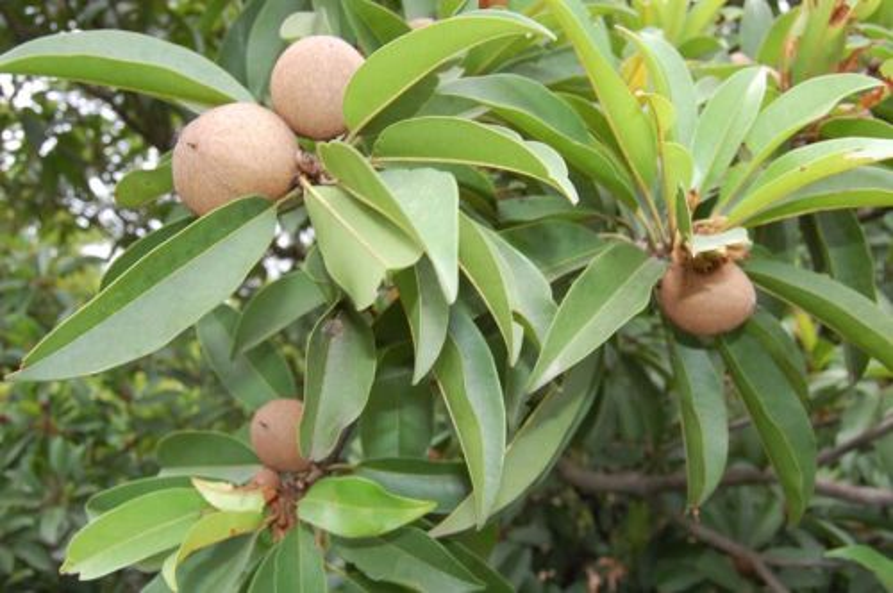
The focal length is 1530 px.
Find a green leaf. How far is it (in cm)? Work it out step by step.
Location: (158, 295)
Edge pixels: (8, 377), (272, 213)
Apparent span = sqrt((272 - 8)^2 + (377 - 213)^2) = 311 px
Physical span ≈ 12.6 cm
Depth = focal length * physical span / apparent span = 1530 * 12.6 / 311 = 62.0 cm
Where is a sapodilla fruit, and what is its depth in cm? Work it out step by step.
Location: (233, 156)
Edge pixels: (174, 174), (295, 140)
Apparent span = sqrt((295 - 174)^2 + (174 - 140)^2) = 126 px
Physical span ≈ 5.2 cm
Depth = focal length * physical span / apparent span = 1530 * 5.2 / 126 = 63.1 cm
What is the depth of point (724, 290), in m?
0.72
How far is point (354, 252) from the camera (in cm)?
60.9
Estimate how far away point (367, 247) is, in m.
0.60
